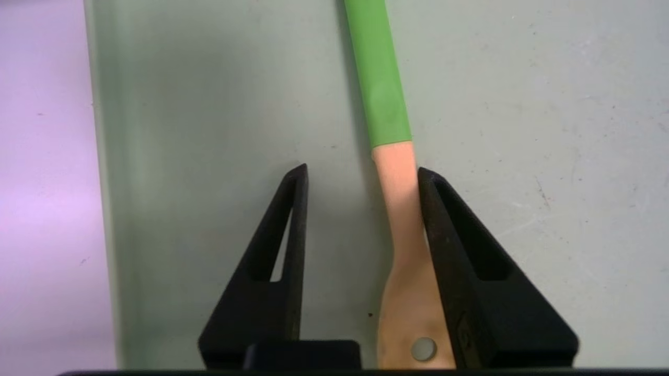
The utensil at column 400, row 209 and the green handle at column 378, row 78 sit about 0.043 m from each other.
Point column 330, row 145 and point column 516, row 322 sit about 0.073 m from each other.
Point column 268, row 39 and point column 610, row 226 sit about 0.132 m from each other.
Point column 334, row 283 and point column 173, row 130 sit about 0.077 m from each other.
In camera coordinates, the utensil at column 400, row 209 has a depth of 0.114 m.
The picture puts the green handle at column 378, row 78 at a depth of 0.106 m.
